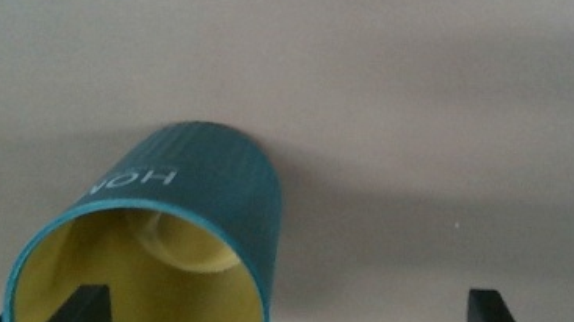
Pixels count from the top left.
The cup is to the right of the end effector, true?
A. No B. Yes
A. No
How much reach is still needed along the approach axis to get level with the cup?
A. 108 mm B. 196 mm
A. 108 mm
